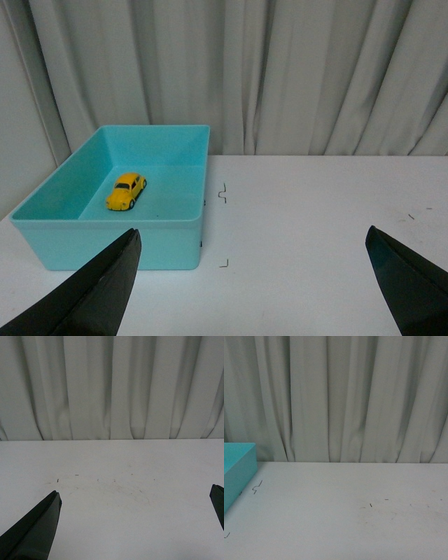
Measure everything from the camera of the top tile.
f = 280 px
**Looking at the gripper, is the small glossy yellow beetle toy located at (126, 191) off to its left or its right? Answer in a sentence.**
For alignment with the small glossy yellow beetle toy located at (126, 191), the direction of travel is left.

